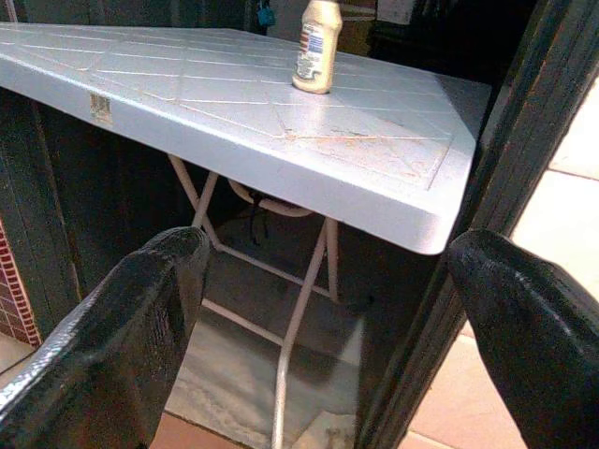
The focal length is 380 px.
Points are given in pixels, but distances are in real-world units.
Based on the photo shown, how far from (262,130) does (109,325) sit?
12.43 inches

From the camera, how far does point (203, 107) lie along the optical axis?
0.393 meters

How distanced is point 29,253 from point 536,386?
3.105 feet

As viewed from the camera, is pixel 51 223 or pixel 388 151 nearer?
pixel 388 151

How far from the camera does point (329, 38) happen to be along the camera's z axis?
48.1cm

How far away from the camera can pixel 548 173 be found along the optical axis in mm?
365

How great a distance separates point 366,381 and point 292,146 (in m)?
0.809

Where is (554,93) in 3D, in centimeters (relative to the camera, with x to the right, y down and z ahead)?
(21.4, -10.5, 31.8)

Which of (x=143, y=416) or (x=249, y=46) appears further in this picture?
(x=249, y=46)

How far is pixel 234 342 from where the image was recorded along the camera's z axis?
39.27 inches

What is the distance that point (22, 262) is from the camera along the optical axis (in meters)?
0.787

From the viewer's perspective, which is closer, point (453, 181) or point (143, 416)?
point (143, 416)

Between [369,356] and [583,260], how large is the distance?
2.377 ft

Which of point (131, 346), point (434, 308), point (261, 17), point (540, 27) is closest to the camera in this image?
point (131, 346)

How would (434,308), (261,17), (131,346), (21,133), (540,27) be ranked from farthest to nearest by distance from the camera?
1. (261,17)
2. (21,133)
3. (434,308)
4. (540,27)
5. (131,346)

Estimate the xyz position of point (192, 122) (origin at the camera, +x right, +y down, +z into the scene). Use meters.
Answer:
(-0.096, -0.087, 0.343)

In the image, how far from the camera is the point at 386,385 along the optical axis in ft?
2.153

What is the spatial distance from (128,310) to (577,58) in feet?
1.229

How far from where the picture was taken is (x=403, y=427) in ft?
2.089

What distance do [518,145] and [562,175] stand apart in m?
0.060

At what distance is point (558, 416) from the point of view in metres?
0.064

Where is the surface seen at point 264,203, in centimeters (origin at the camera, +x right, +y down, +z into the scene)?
(-8.1, -3.6, 90.1)

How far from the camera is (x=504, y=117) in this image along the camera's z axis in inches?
13.74
